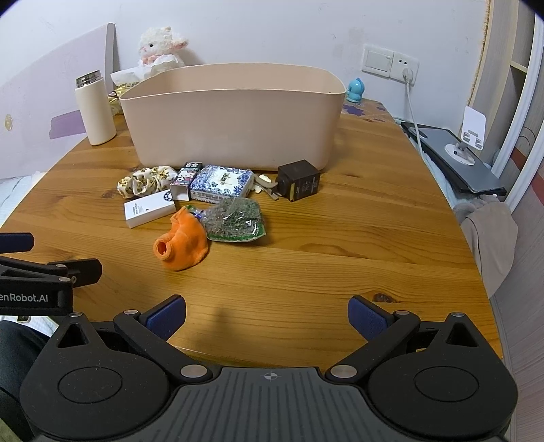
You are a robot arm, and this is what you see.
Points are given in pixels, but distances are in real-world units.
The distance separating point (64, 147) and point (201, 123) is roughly 904 millimetres.
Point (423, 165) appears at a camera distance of 389 millimetres.
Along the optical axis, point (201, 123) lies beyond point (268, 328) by 76 millimetres.
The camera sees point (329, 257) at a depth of 242 millimetres.
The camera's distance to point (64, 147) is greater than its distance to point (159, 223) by 458 millimetres.
